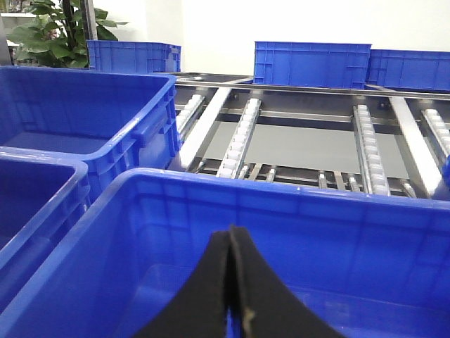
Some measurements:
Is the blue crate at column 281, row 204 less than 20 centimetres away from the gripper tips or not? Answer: no
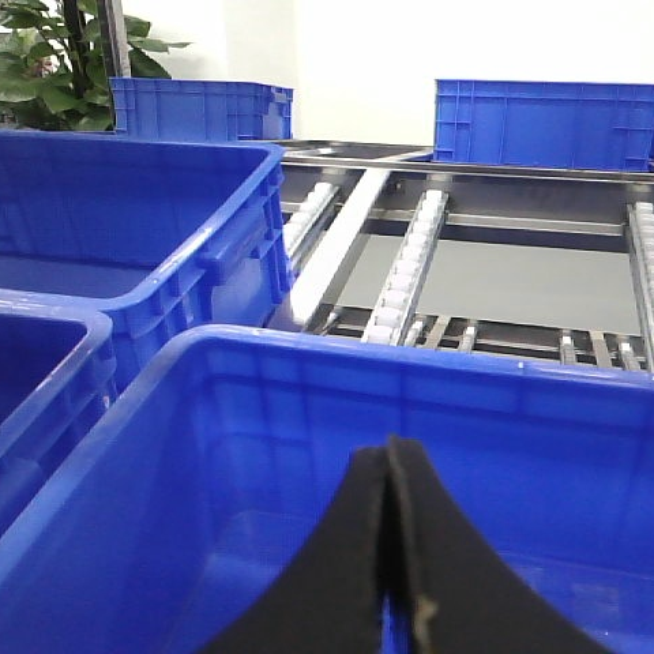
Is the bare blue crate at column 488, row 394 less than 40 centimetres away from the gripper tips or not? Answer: yes
